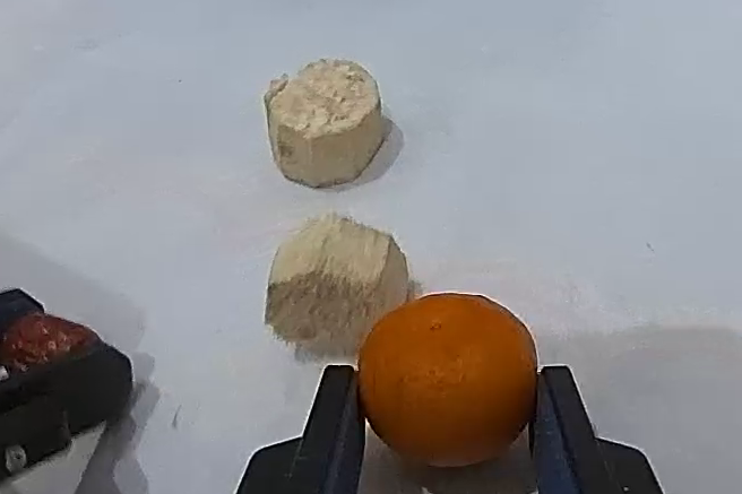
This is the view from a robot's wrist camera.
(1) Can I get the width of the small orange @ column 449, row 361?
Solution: 3.0 centimetres.
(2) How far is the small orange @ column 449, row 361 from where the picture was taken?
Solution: 11.1 centimetres.
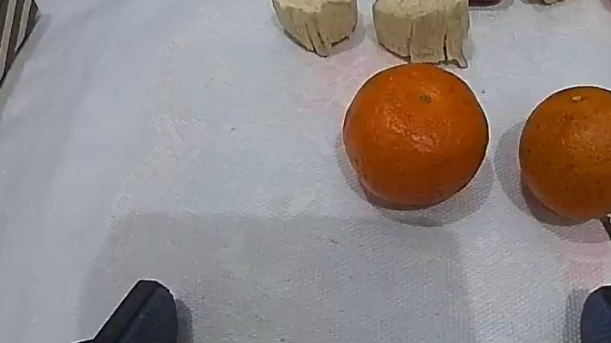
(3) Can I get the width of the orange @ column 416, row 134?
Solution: 3.2 centimetres.
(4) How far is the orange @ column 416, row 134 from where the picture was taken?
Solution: 11.3 centimetres.
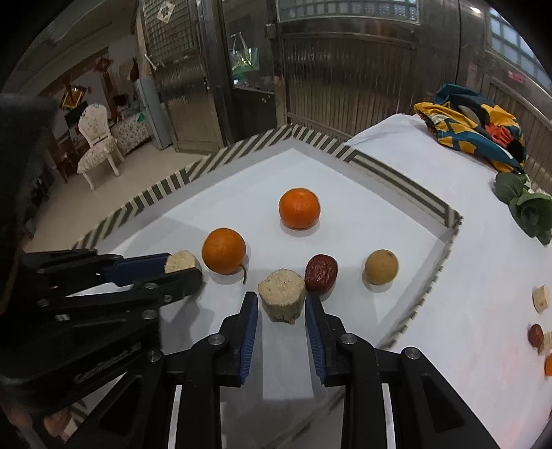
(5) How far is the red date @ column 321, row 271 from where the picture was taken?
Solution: 13.3 centimetres.
